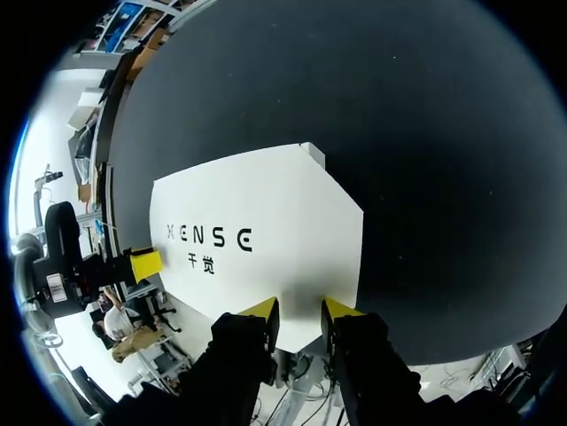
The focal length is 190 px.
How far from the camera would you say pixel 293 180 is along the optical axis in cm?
11.1

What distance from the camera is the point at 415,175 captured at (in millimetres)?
113

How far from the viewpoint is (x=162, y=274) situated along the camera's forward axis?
194 millimetres

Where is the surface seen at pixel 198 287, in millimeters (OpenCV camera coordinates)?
(-98, 60, 161)

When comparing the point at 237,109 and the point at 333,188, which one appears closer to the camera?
the point at 333,188

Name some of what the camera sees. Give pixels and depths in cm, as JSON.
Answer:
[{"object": "box", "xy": [258, 223], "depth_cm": 12.3}]

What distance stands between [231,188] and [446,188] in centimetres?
16.1

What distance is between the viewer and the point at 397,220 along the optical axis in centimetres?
12.4

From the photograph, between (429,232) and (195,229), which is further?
(195,229)

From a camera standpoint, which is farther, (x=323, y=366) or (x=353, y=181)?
(x=323, y=366)

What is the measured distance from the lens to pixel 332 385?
0.786m

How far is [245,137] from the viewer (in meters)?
0.162

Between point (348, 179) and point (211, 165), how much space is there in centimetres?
10.9

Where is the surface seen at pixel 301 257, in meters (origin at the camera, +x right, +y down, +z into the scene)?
(0.003, 0.019, 0.116)

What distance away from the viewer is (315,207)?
10.9 centimetres

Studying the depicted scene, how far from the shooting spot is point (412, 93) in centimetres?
9.9

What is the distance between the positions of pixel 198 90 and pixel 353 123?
219 millimetres

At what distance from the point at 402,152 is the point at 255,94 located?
148 millimetres
